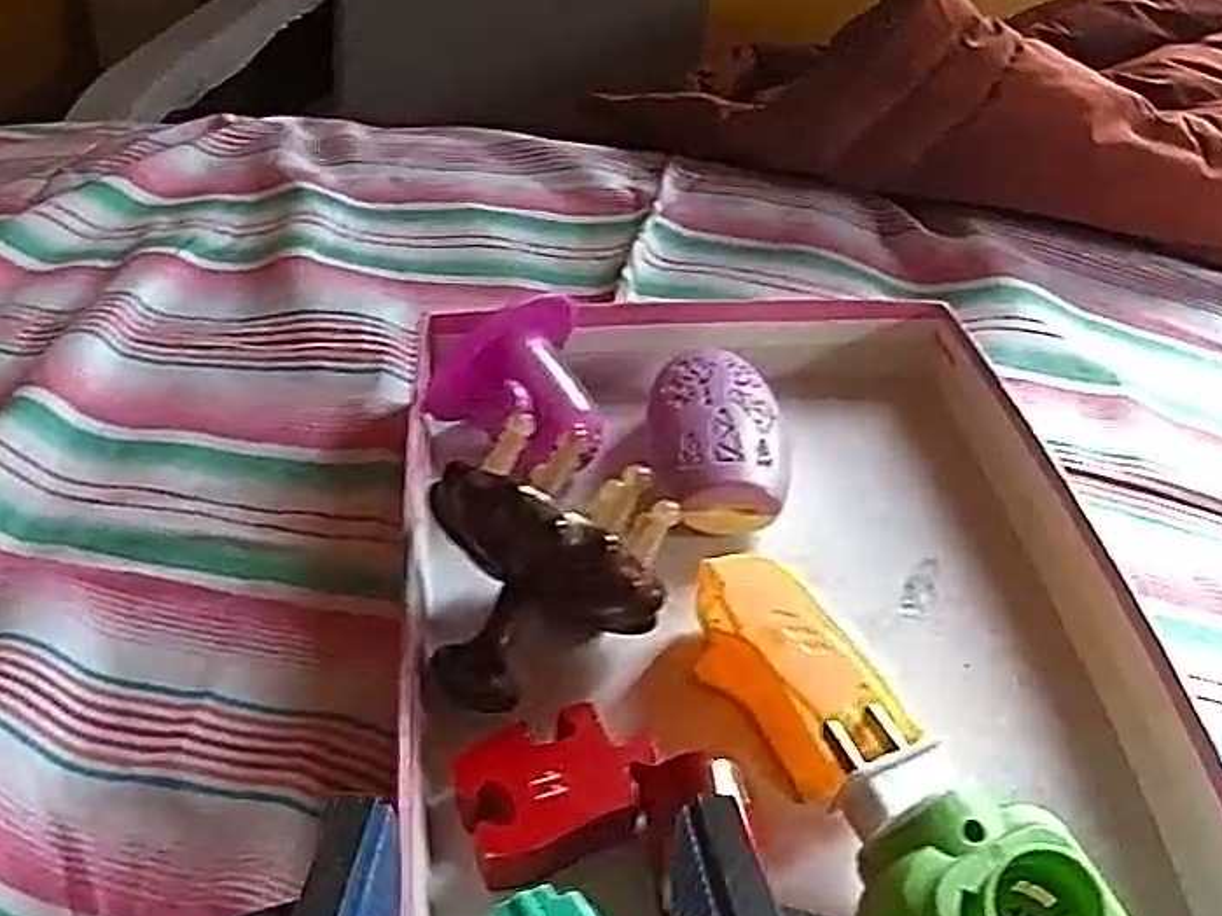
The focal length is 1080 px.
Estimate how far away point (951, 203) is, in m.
0.488
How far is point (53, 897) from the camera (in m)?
0.234
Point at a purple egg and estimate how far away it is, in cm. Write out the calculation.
Pixel: (717, 439)
Opposite edges: (650, 453), (784, 432)
Apparent size = sqrt((784 - 650)**2 + (453 - 432)**2) = 136 px
Physical size ~ 4.1 cm
Depth = focal length * physical size / apparent size = 1080 * 4.1 / 136 = 32.6 cm
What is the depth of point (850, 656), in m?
0.250
